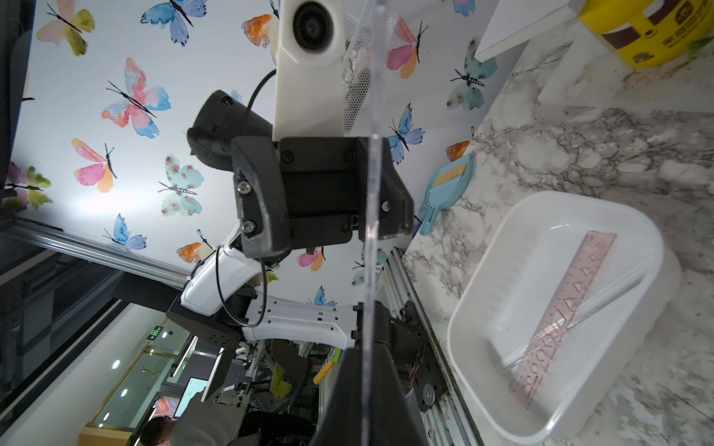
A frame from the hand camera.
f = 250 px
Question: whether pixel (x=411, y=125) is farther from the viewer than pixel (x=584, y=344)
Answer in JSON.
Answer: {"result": true}

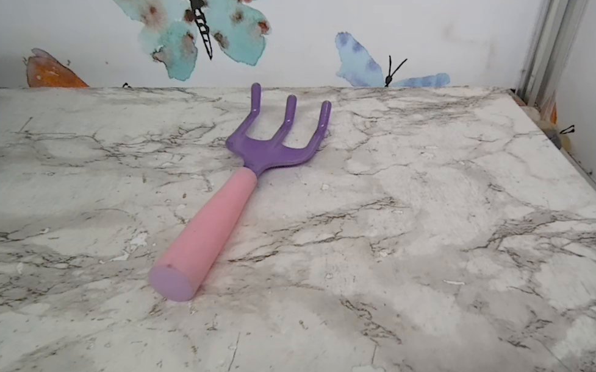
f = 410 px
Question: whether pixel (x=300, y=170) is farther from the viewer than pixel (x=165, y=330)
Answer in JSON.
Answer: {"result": true}

